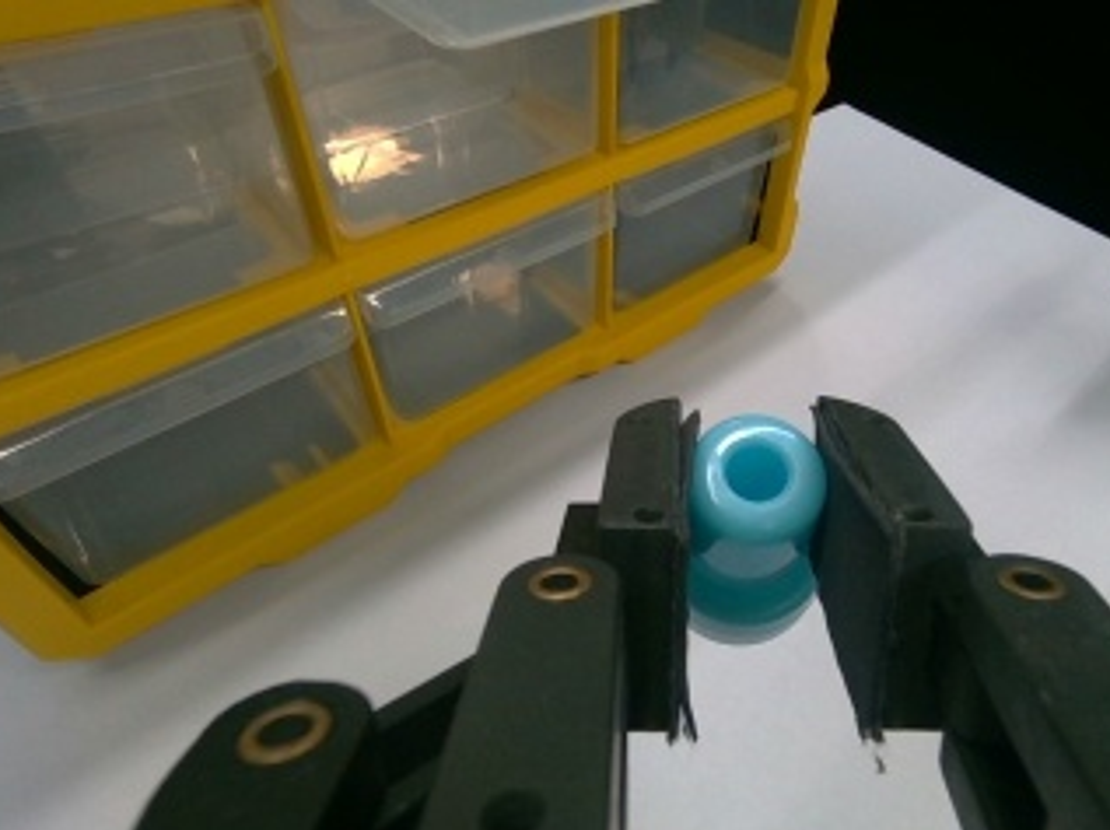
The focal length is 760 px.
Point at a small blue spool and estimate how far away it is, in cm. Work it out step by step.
Pixel: (758, 481)
Endpoints: (758, 415), (758, 642)
Span in the image = 642 - 415 = 227 px
Physical span ~ 2.9 cm
Depth = focal length * physical span / span in the image = 760 * 2.9 / 227 = 9.7 cm
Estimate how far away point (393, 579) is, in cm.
30.6
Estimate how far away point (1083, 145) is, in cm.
98.3
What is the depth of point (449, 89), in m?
0.248
